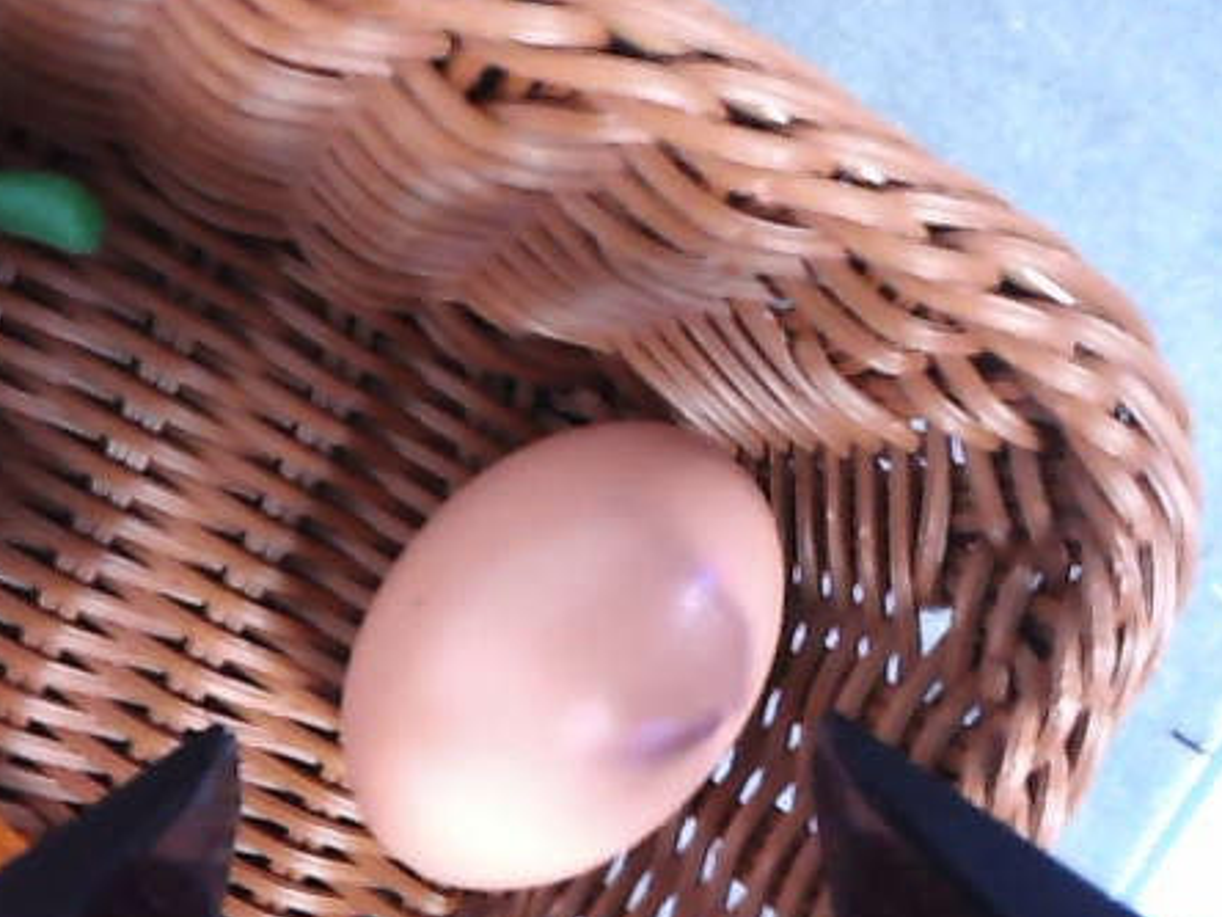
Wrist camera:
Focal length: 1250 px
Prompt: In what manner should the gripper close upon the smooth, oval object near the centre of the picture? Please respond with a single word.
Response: Gently

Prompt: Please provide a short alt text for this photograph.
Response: A brown egg lies in a woven wicker basket between two dark gripper tips.

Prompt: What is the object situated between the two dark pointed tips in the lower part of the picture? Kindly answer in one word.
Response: Egg

Prompt: I'm curious how wide the egg at (565, 651) is.
Response: 6 cm

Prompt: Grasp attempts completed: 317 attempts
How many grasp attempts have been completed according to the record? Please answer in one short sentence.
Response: A total of 317 grasp attempts have been completed.

